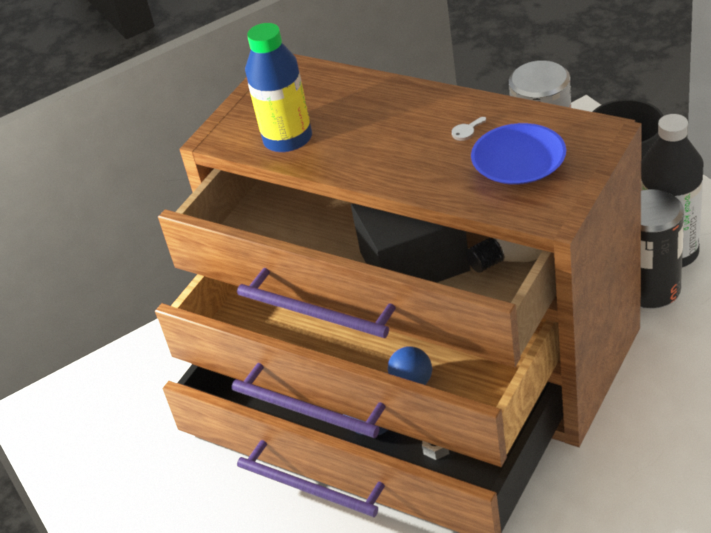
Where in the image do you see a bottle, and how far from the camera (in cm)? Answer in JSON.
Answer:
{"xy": [276, 90], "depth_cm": 120.2}

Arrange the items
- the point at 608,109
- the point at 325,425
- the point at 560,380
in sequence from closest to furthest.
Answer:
the point at 560,380
the point at 325,425
the point at 608,109

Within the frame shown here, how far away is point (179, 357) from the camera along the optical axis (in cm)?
130.7

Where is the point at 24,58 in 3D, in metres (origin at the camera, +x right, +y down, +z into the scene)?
(-0.847, -0.534, 3.294)

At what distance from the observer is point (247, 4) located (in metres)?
3.322

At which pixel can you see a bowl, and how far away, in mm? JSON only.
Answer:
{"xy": [518, 153], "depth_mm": 1190}

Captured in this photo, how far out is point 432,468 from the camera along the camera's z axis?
1.272 metres

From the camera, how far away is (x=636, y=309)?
1.356 metres

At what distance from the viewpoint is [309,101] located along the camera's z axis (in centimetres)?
130.7

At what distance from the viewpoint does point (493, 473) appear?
4.124ft

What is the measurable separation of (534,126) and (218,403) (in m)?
0.415

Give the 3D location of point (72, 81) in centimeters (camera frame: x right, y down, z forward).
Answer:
(-69.9, -45.9, 318.2)

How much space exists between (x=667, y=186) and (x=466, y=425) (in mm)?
398

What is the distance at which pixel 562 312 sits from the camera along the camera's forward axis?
3.811ft

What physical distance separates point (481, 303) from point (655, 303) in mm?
379

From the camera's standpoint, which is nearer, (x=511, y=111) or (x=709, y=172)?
(x=511, y=111)

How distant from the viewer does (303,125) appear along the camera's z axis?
1.242 metres

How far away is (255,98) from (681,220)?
18.17 inches

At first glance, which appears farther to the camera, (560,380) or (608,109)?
(608,109)
